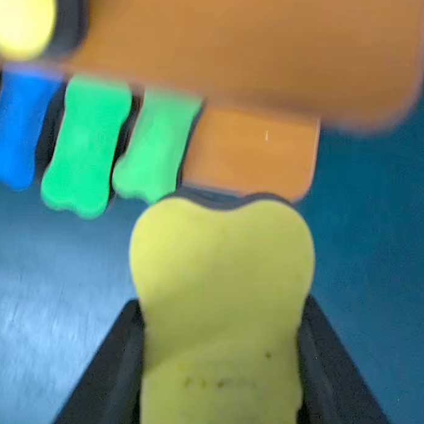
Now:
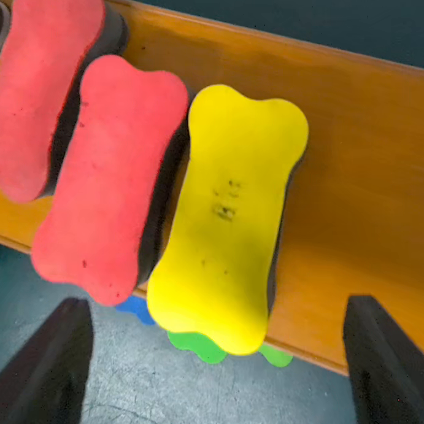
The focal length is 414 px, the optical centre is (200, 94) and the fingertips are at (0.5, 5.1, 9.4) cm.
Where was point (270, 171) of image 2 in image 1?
out of view
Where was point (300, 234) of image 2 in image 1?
out of view
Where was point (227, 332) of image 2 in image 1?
[9, 29]
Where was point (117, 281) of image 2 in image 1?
out of view
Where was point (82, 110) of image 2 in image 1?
out of view
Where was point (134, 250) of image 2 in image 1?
out of view
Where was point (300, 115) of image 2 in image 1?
out of view
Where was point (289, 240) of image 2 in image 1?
out of view
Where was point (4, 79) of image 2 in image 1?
out of view
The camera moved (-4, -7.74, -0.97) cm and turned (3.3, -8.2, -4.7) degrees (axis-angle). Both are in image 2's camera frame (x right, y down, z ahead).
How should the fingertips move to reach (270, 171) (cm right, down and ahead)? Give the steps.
Same point in image 1: out of view, so can't triangulate
Depth by eye ≈ 12.6 cm
Right of the camera = (x - centre x) × depth / focal length = (270 - 200) × 12.6 / 414 = 2.1 cm
Down from the camera = (y - centre y) × depth / focal length = (171 - 94) × 12.6 / 414 = 2.3 cm
From the fingertips = (right, down, depth) - fingertips = (2.1, 2.3, 12.6) - (0.5, 5.1, 9.4) = (1.6, -2.8, 3.2) cm
If I closed now, would that point be between the fingertips? no
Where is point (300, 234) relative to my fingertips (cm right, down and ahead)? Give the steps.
Same point in image 1: out of view, so can't triangulate
Depth by eye ≈ 14.3 cm
Right of the camera ≈ 3.5 cm
Down from the camera ≈ 4.5 cm
From the fingertips = (right, down, depth) - fingertips = (3.5, 4.5, 14.3) - (0.5, 5.1, 9.4) = (3.0, -0.6, 4.9) cm
If I closed now, would that point be between the fingertips? no
